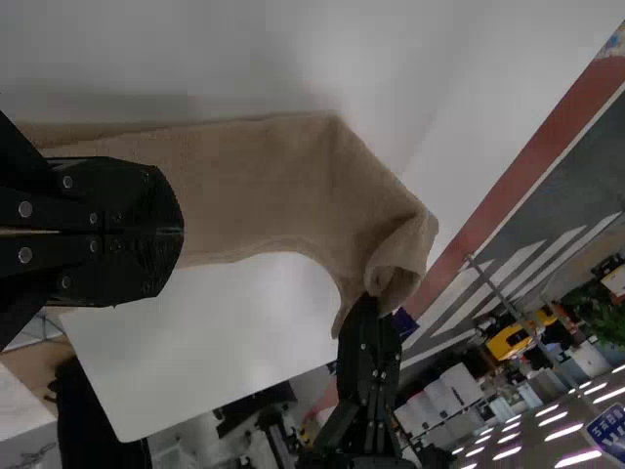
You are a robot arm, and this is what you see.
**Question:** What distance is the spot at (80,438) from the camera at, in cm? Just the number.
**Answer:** 143.0

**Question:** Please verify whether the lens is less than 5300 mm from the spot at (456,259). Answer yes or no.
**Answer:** yes

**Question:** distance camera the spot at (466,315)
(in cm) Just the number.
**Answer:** 580.8

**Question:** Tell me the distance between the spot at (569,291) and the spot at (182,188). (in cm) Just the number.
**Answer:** 1060.2

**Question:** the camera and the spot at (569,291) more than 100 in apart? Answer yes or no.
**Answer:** yes

